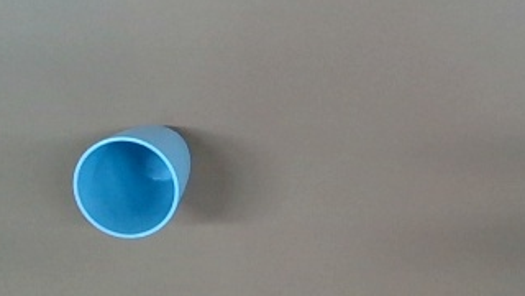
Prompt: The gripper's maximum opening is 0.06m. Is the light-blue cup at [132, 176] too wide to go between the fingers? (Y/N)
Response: Y

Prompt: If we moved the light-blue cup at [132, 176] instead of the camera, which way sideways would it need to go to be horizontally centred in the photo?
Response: right

